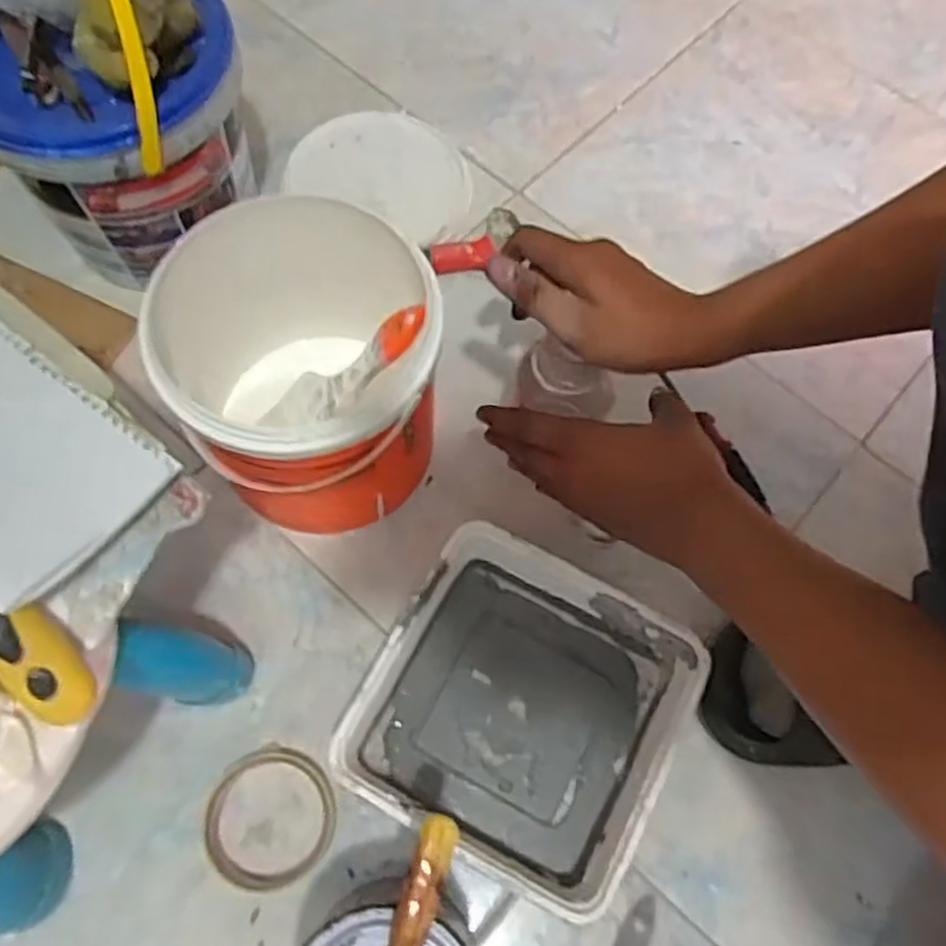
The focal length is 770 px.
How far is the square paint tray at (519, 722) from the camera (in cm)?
54.4
